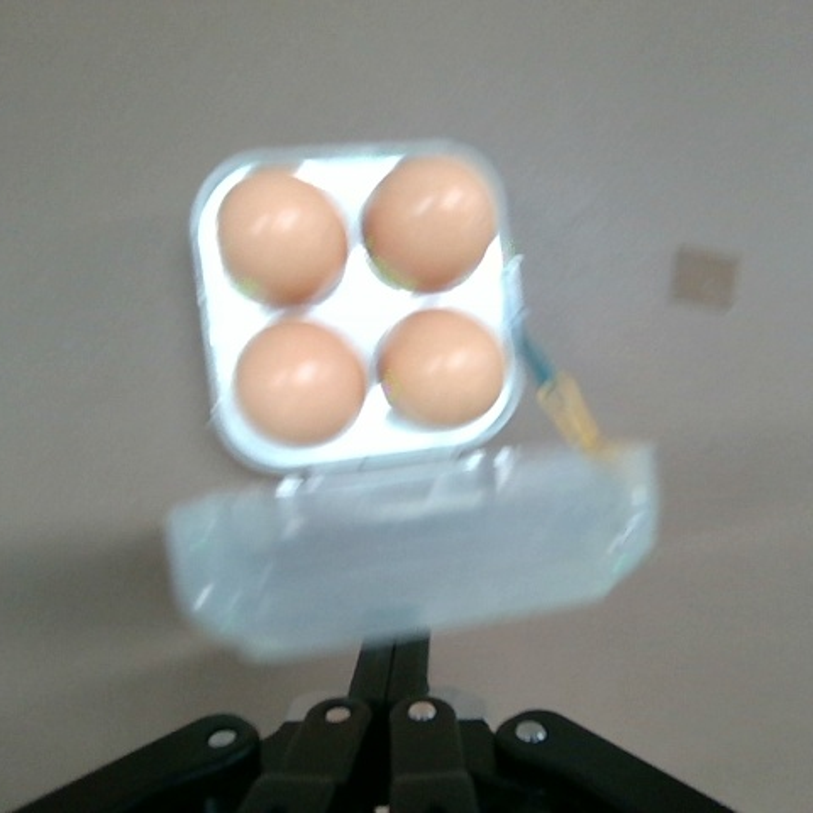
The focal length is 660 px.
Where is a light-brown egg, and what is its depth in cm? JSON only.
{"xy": [300, 380], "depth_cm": 19.2}
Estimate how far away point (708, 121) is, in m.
0.268
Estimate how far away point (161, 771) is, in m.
0.101
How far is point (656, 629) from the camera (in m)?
0.270
